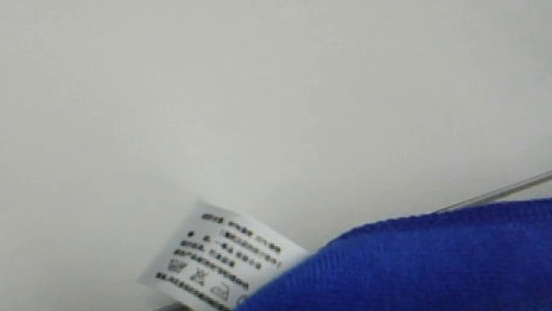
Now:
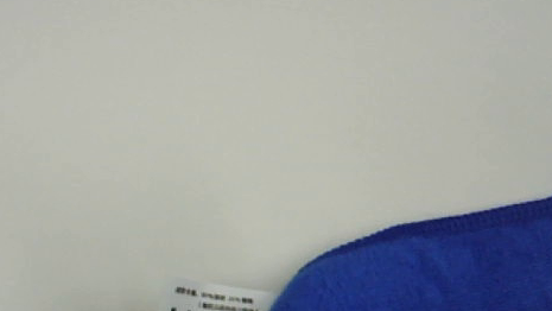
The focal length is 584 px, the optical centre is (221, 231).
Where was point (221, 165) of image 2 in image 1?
[137, 144]
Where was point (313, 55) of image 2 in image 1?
[230, 32]
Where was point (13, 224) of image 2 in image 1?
out of view
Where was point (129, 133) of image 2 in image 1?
[48, 111]
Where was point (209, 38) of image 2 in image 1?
[128, 13]
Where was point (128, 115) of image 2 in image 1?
[46, 92]
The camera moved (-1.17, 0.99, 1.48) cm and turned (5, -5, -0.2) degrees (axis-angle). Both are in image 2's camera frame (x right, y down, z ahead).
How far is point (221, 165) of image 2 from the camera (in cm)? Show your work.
In image 1: (137, 144)
Lens distortion: small
With the camera's turn undone = (137, 144) rotated by (-5, 5, 0.2) degrees = (189, 196)
Disparity in x = 189 - 221 = -32 px
Pixels from centre = 189 - 221 = -32 px
Depth = (focal length · move right - pixels from centre · move ahead) / disparity = (584 · (-1.17) - (-32) · 1.48) / (-32) = (-683.28 - (-47.36)) / (-32) = -635.92 / (-32) = 19.9 cm
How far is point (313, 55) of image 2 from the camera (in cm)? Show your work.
In image 1: (230, 32)
Lens distortion: small
With the camera's turn undone = (230, 32) rotated by (-5, 5, 0.2) degrees = (281, 87)
Disparity in x = 281 - 313 = -32 px
Pixels from centre = 281 - 221 = 60 px
Depth = (focal length · move right - pixels from centre · move ahead) / disparity = (584 · (-1.17) - 60 · 1.48) / (-32) = (-683.28 - 88.8) / (-32) = -772.08 / (-32) = 24.1 cm
